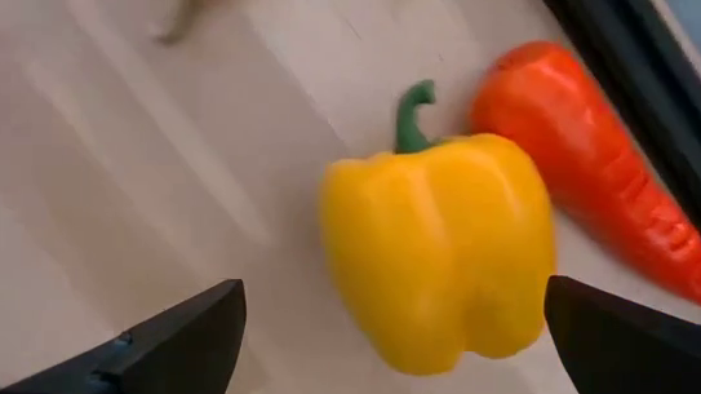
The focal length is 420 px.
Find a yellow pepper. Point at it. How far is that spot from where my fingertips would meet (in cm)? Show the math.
Where the fingertips would meet: pixel (390, 307), depth ≈ 10.9 cm
Yellow pepper: pixel (435, 217), depth ≈ 11.8 cm
Forward = object depth − fingertip depth = 11.8 − 10.9 = 0.9 cm
Right of the fingertips ≈ 1.4 cm
Down from the fingertips ≈ -2.4 cm
Distance = √(forward² + right² + down²) = √(0.9² + 1.4² + (-2.4)²) = 2.9 cm
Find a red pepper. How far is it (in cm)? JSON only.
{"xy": [541, 107], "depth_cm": 13.9}
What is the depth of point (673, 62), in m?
0.151
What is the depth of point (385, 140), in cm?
17.8
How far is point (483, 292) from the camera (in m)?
0.120
